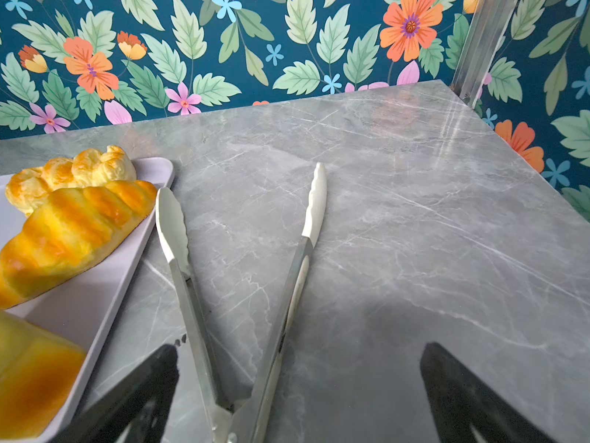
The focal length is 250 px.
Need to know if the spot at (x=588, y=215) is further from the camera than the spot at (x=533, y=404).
yes
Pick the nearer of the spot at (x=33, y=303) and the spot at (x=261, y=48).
the spot at (x=33, y=303)
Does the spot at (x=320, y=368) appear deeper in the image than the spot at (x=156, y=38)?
no
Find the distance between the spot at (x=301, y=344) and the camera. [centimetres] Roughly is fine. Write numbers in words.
seventeen centimetres
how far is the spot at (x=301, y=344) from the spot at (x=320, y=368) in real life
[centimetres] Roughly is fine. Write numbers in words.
two centimetres
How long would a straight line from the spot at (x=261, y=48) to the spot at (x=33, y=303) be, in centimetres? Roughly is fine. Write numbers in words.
thirty-nine centimetres
